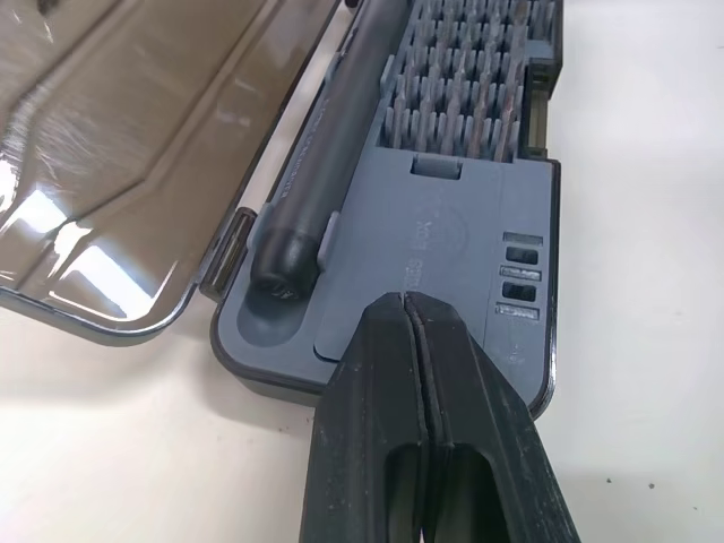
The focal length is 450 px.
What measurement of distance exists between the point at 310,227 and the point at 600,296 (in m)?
0.077

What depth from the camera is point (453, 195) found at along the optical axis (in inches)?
4.51

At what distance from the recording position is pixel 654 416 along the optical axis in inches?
3.94

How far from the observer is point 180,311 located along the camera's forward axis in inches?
4.11

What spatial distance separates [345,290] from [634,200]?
9.2cm

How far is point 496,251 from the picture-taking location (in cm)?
10.5

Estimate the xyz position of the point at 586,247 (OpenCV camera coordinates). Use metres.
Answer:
(0.063, -0.007, 0.124)

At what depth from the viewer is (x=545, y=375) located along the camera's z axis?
89 mm

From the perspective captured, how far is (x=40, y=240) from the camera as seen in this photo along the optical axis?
0.095 meters

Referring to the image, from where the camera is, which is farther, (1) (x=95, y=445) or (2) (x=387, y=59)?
(2) (x=387, y=59)

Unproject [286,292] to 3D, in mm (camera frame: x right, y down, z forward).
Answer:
(-17, 4, 99)

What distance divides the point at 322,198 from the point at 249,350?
1.54 inches

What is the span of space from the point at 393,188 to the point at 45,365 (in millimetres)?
97

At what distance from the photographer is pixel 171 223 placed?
11.0 centimetres

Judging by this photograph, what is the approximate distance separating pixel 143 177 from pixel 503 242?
0.090m

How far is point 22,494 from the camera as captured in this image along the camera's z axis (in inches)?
3.90

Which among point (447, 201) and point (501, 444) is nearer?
point (501, 444)

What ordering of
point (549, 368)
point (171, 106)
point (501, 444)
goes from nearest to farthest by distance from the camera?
point (501, 444) < point (549, 368) < point (171, 106)

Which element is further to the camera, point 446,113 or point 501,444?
point 446,113

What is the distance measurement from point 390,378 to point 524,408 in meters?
0.019

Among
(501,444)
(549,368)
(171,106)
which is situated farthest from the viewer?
(171,106)

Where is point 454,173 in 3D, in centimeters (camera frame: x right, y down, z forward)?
(2.5, -2.7, 12.2)

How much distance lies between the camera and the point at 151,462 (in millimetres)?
101
